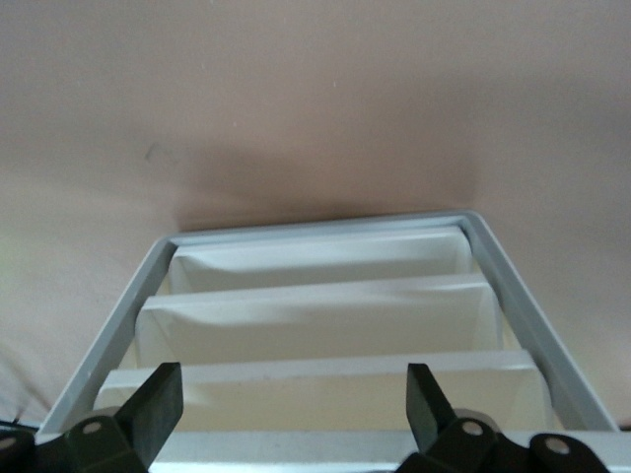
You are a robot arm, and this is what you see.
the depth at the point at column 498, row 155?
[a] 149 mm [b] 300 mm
b
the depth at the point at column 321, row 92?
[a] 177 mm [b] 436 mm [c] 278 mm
c
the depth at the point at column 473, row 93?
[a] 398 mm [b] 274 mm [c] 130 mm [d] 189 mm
b
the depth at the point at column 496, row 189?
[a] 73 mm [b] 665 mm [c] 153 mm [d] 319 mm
d
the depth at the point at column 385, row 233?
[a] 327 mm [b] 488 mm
a
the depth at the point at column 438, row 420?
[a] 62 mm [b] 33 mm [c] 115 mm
c
